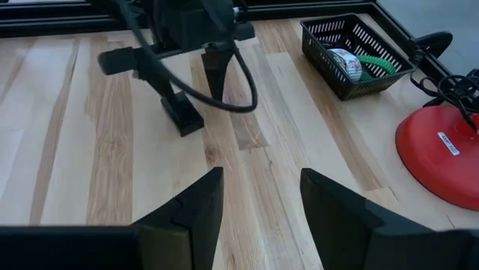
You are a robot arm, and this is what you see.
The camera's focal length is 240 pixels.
Between the black tray and the silvery roll, the one more in the foreground is the silvery roll.
A gripper closing on the silvery roll needs an opening of about 2.5 cm.
The camera sees the green cylinder at a depth of 36.6 cm.
